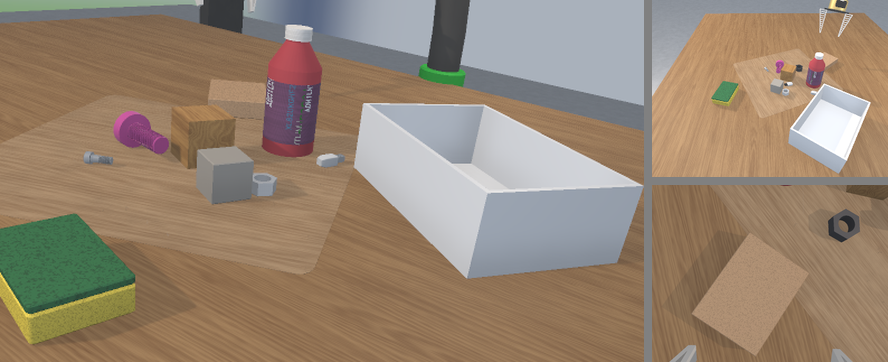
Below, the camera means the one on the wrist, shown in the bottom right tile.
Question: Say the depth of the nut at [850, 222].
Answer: 0.268 m.

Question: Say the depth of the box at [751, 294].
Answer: 0.231 m.

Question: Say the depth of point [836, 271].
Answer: 0.269 m.

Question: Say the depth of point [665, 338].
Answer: 0.240 m.

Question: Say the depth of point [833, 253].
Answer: 0.271 m.

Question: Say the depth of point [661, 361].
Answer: 0.238 m.

